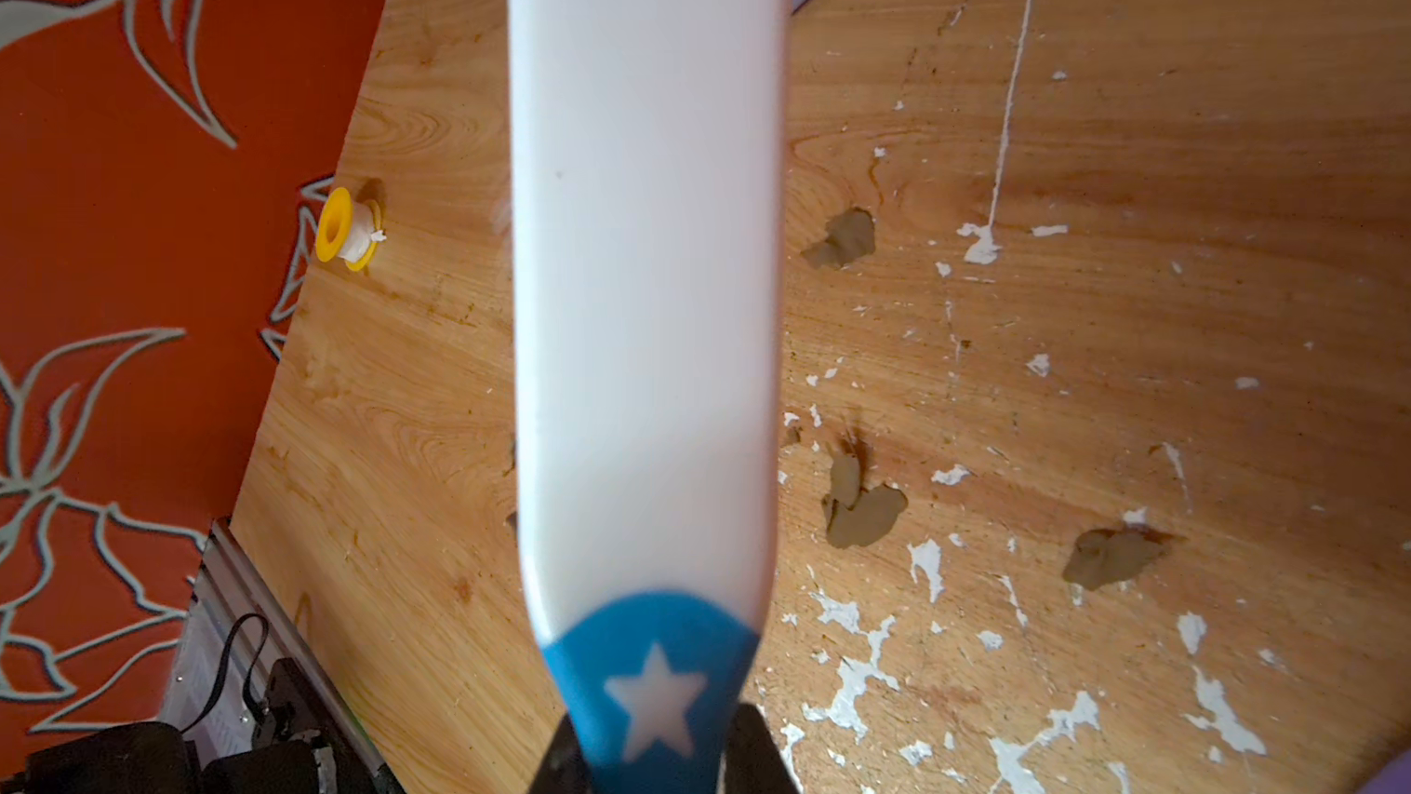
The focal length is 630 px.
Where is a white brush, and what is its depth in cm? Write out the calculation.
Position in the image: (651, 226)
Opposite edges: (515, 407), (777, 407)
Span in the image = 777 − 515 = 262 px
Physical span ≈ 2.8 cm
Depth = focal length × physical span ÷ span in the image = 630 × 2.8 ÷ 262 = 6.7 cm
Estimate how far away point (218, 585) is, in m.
0.583
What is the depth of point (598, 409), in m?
0.066
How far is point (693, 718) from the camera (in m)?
0.070
